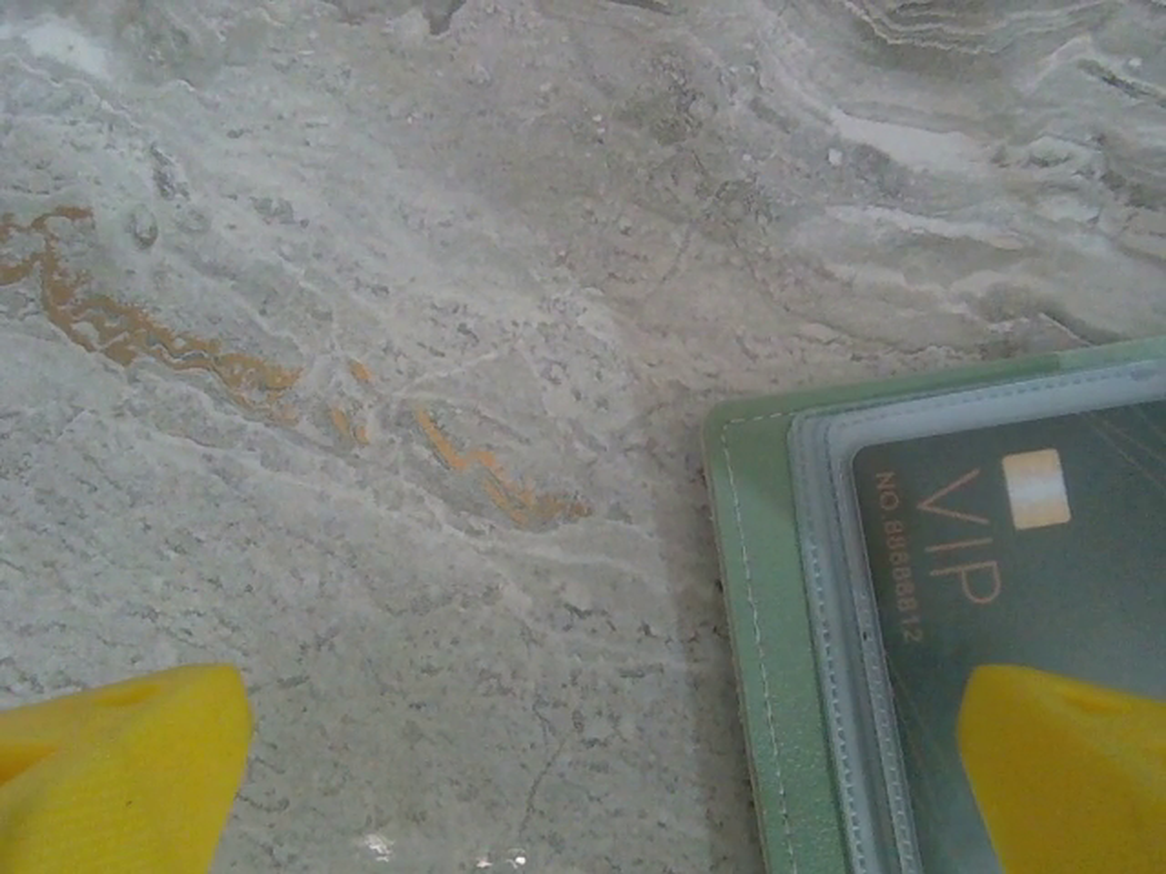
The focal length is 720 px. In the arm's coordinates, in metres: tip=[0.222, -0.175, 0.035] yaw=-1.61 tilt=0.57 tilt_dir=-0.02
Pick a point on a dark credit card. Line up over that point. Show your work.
Dark credit card: pixel (984, 547)
Going straight down, the gripper lands at: (604, 671)
Offset right in the image ≈ 0.056 m
Offset up in the image ≈ 0.020 m
Image right, in the arm's axes = (cos(yaw), sin(yaw)) = (cos(-1.61), sin(-1.61)) = (-0.039, -0.999)
Image up, in the arm's axes = (-sin(yaw), cos(yaw)) = (0.999, -0.039)
Move = offset right × image right + offset up × image up = 0.056 × (-0.039, -0.999) + 0.020 × (0.999, -0.039) = (0.018, -0.057) m
Target = tip + move = (0.222, -0.175) + (0.018, -0.057) = (0.240, -0.232) m
Length of the move = √(0.018² + (-0.057)²) = 0.060 m
Lined up before the move (within 0.02 m)? 0.060 ≥ 0.02, so no
